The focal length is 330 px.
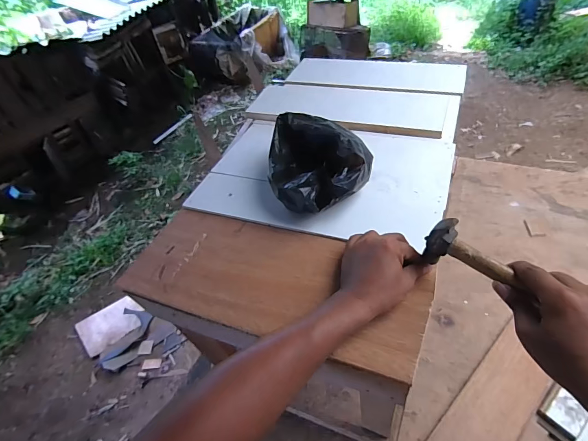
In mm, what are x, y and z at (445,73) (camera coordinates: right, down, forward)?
(387, -373, 802)

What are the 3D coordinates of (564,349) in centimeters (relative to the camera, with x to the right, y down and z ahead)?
(24.7, 11.8, 27.9)

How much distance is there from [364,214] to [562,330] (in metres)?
0.304

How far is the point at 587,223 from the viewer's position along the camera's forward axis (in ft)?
3.097

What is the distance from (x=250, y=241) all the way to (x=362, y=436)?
0.494m

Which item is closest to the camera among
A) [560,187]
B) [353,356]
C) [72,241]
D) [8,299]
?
[353,356]

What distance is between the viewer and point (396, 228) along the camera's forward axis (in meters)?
0.506

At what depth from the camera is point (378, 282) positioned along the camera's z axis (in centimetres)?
38.6

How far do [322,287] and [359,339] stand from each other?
9.1cm

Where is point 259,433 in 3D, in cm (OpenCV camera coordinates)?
(-3.2, 21.0, 32.4)

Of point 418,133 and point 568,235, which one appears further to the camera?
point 568,235

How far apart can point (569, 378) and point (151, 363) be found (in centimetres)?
186.9

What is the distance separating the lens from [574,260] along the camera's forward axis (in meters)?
0.871

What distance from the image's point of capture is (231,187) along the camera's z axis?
638 mm

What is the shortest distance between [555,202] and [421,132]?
720mm

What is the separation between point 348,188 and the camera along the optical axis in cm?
48.3

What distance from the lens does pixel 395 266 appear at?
15.37 inches

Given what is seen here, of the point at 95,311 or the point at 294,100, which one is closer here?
the point at 294,100

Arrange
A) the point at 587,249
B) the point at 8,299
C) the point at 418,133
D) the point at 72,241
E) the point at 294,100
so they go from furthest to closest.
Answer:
the point at 72,241 → the point at 8,299 → the point at 587,249 → the point at 294,100 → the point at 418,133

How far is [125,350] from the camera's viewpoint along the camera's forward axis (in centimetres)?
180.4

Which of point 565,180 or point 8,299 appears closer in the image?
point 565,180

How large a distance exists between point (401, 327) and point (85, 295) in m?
2.205

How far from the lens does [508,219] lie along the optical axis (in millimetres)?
1016
